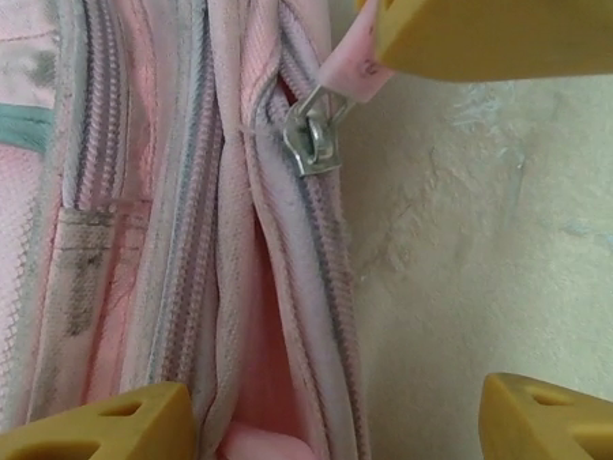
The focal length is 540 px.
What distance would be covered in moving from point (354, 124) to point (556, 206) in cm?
7.3

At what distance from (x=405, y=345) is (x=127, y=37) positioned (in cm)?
11.9

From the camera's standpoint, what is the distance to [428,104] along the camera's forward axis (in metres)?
0.177

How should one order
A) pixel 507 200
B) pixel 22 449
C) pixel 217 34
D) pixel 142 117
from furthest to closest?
pixel 507 200 > pixel 142 117 > pixel 217 34 > pixel 22 449

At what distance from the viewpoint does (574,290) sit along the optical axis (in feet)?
0.487

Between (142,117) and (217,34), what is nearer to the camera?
(217,34)

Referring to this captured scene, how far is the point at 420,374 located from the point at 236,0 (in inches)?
4.69

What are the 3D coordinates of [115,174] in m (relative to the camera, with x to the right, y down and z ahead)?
(-0.045, -0.013, 0.126)

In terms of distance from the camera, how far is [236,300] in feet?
0.358

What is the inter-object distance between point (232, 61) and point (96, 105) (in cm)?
3.6

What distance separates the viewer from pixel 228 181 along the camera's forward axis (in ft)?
0.357

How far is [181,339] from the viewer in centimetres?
10.6

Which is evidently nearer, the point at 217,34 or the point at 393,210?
the point at 217,34

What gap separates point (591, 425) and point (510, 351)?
8.7 centimetres

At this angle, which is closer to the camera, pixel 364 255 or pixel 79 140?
pixel 79 140

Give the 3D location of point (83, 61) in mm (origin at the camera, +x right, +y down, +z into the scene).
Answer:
(-51, -39, 123)

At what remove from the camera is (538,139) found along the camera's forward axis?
15.9 cm

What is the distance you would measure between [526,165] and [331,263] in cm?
8.6

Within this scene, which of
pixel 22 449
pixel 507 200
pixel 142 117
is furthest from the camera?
pixel 507 200

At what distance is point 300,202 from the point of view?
0.345ft

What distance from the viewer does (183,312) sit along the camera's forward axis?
10.6 cm

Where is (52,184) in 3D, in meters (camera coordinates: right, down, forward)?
(-0.057, -0.010, 0.121)

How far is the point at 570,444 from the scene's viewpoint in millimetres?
67
